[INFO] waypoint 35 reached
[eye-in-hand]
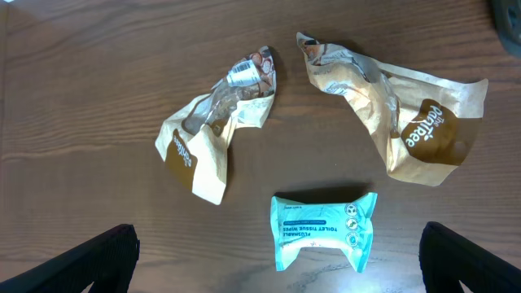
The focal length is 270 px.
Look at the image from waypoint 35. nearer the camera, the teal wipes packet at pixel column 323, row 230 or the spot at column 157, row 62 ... teal wipes packet at pixel column 323, row 230
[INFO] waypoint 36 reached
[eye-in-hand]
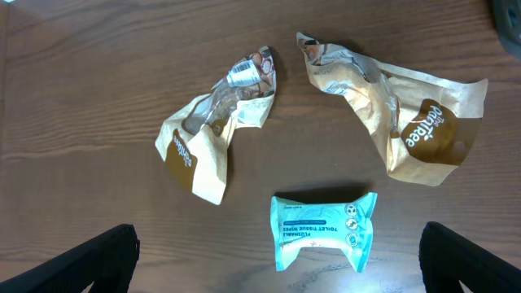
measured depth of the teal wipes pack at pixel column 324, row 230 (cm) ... 28.3
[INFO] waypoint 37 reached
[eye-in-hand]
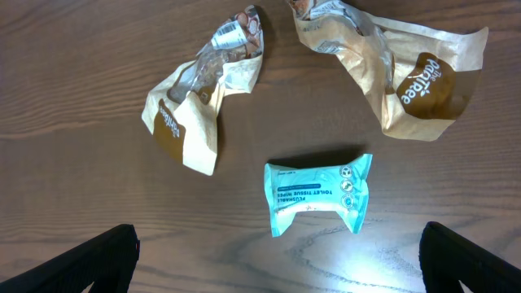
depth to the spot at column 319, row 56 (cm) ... 32.4
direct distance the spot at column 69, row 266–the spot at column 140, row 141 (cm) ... 37.0
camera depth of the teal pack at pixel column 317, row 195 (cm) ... 27.8
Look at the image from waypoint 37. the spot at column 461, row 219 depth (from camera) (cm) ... 28.2
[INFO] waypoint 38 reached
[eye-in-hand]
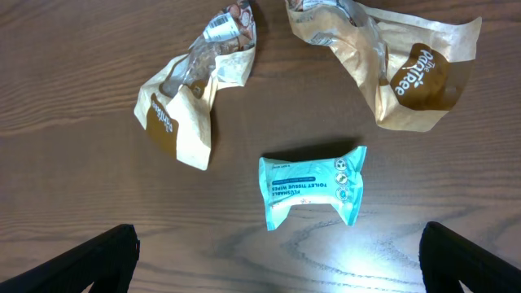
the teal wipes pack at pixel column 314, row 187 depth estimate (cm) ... 27.8
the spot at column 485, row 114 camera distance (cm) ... 27.4
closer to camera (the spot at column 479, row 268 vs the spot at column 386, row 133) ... spot at column 479, row 268
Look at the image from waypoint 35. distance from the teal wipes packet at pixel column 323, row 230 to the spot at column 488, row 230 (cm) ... 17.5
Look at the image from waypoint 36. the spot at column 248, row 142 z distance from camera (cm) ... 37.1
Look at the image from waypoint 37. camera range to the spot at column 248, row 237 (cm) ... 35.2
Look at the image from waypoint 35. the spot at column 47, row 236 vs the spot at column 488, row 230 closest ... spot at column 488, row 230
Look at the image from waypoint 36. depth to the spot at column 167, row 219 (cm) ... 39.9
